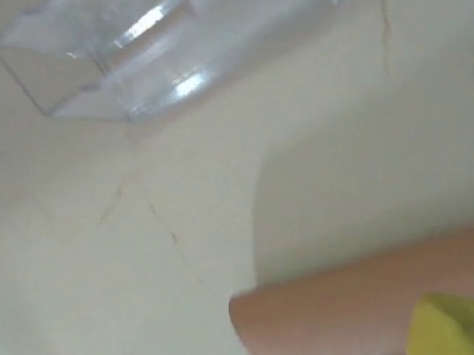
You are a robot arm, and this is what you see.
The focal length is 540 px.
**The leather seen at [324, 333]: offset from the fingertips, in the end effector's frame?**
Right by 58 millimetres; down by 83 millimetres; forward by 73 millimetres.

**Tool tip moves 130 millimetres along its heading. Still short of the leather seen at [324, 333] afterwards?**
No.

